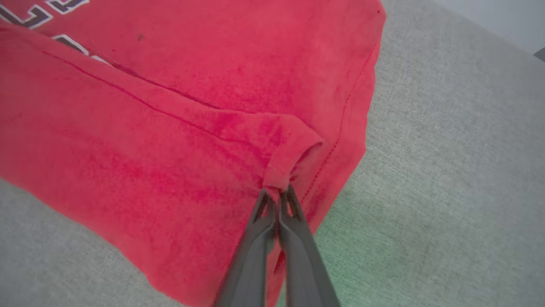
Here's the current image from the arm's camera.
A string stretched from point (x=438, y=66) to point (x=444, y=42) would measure 3.0 cm.
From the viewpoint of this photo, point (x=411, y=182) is 13.2 cm away.
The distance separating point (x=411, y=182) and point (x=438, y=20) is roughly 15.4 cm.
